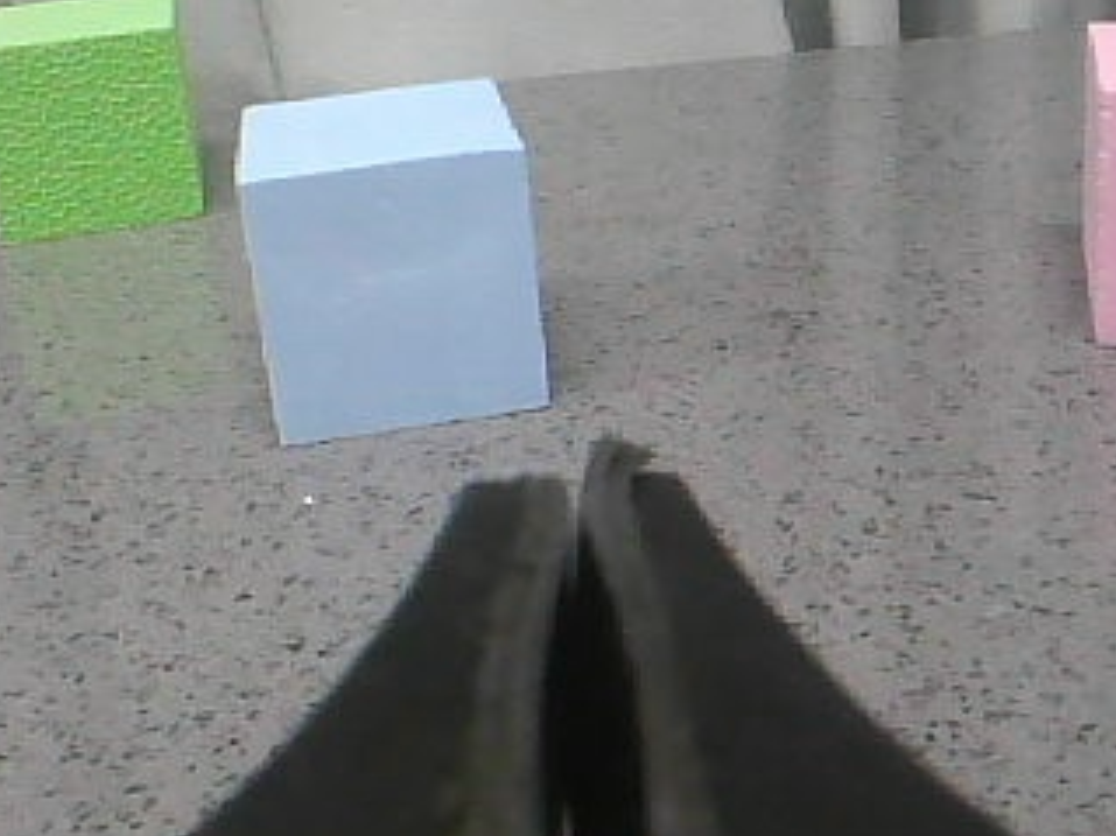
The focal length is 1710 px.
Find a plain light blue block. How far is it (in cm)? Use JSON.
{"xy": [386, 260], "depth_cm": 36.1}
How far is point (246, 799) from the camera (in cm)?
7.6
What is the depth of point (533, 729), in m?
0.087
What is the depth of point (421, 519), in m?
0.336
